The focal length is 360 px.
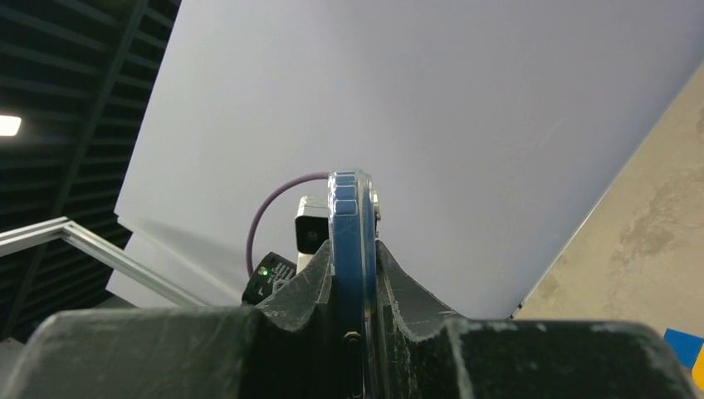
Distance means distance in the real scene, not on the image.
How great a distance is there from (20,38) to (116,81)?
1.729 ft

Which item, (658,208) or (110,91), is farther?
(110,91)

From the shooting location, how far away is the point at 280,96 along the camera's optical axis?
0.759 metres

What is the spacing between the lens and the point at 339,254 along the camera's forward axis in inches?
4.18

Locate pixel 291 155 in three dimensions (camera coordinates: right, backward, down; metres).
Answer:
(-0.145, -0.787, -0.106)

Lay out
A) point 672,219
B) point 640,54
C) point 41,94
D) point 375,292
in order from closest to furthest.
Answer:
point 375,292, point 672,219, point 640,54, point 41,94

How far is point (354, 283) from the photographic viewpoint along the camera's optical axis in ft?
0.346

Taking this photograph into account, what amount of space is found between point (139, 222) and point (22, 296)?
2.305 m

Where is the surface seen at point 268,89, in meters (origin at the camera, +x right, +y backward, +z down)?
(-0.190, -0.761, -0.243)

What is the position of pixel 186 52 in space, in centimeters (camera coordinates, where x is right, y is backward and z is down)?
(-37.7, -78.3, -33.2)

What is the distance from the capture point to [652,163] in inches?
22.34

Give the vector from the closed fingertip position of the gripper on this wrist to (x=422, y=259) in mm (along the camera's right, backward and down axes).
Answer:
(139, -631, 93)

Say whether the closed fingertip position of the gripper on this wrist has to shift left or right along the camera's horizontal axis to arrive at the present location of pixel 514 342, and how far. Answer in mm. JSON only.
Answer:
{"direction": "right", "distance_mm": 16}

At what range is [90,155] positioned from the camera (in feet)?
8.017

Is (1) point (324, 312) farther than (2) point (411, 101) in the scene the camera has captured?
No

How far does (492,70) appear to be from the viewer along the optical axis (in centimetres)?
67.0

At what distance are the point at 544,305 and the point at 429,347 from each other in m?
0.692

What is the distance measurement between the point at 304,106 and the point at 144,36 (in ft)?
7.562

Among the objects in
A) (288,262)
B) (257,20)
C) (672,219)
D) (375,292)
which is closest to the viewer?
(375,292)

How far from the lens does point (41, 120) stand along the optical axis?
6.784 feet

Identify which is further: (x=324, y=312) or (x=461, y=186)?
(x=461, y=186)

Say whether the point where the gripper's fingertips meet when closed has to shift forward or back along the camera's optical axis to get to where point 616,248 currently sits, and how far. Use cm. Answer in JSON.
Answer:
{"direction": "forward", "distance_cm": 39.7}

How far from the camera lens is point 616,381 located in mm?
31

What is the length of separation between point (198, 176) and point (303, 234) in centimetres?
68.2

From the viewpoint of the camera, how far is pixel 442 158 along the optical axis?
724 mm

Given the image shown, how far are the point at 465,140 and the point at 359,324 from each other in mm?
660

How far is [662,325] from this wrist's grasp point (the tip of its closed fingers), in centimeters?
46.1
